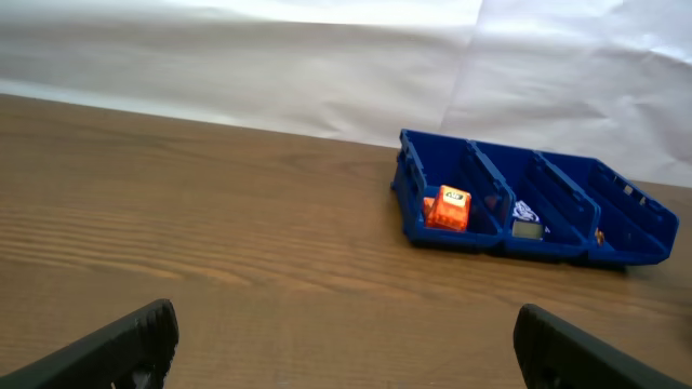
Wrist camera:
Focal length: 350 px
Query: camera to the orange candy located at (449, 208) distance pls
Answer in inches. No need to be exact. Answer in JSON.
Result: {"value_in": 15}
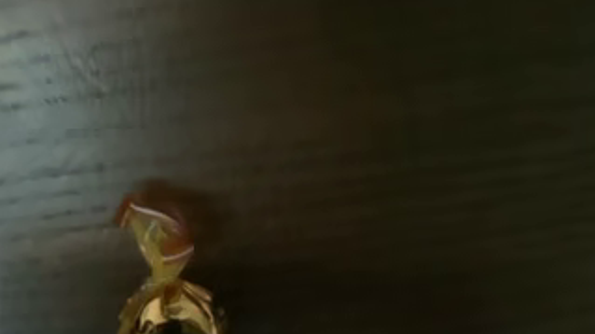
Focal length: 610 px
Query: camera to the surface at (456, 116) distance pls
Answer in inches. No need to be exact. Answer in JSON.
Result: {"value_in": 5}
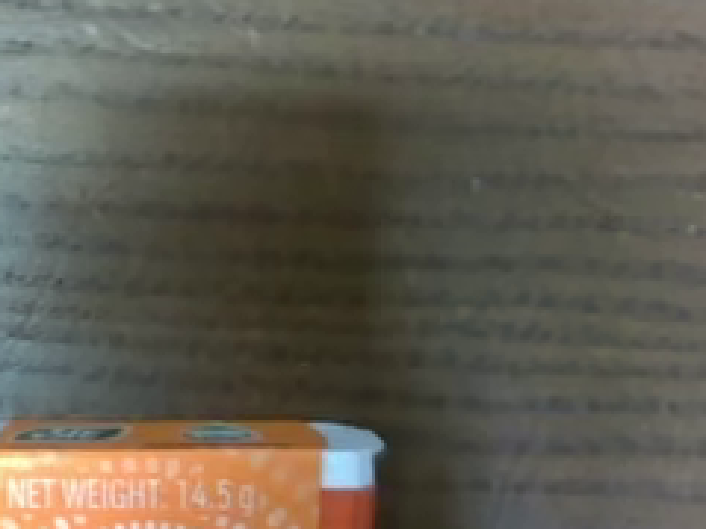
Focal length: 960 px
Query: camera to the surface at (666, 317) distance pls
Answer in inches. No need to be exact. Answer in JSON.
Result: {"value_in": 4}
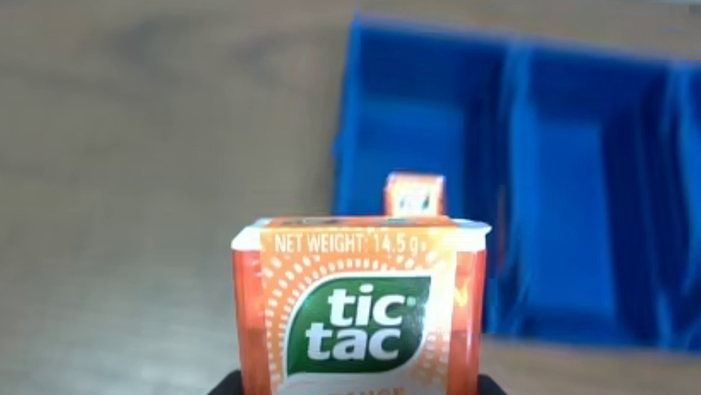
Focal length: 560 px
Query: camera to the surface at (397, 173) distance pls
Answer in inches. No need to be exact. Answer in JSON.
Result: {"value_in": 15}
